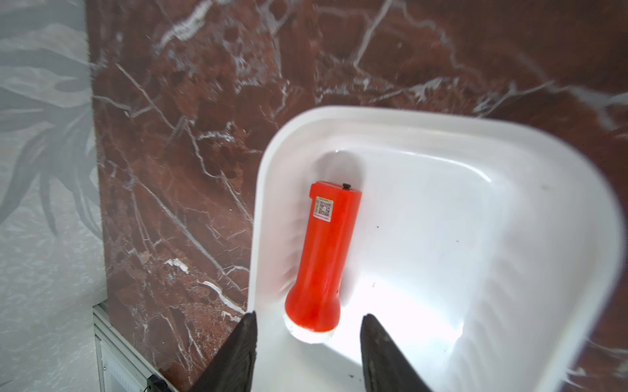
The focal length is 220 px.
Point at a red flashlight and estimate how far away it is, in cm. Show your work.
Pixel: (312, 301)
Opposite edges: (306, 342), (334, 184)
Apparent size = sqrt((334 - 306)^2 + (342 - 184)^2) = 160 px
Real size ≈ 11.5 cm
Depth = focal length * real size / apparent size = 220 * 11.5 / 160 = 15.8 cm
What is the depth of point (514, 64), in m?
0.130
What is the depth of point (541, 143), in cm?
8.3
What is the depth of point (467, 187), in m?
0.147
